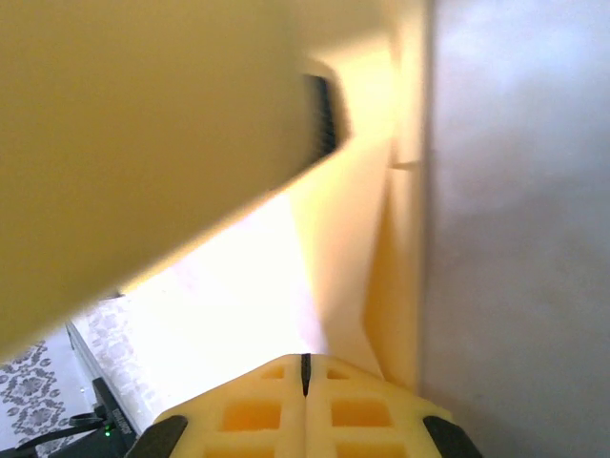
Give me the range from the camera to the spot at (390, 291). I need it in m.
Approximately 0.076 m
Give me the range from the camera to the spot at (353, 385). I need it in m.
Approximately 0.073 m
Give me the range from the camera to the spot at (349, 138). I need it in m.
Approximately 0.075 m
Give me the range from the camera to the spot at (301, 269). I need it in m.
Approximately 0.098 m
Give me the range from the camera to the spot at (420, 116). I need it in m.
Approximately 0.063 m
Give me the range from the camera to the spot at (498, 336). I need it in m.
Approximately 0.062 m
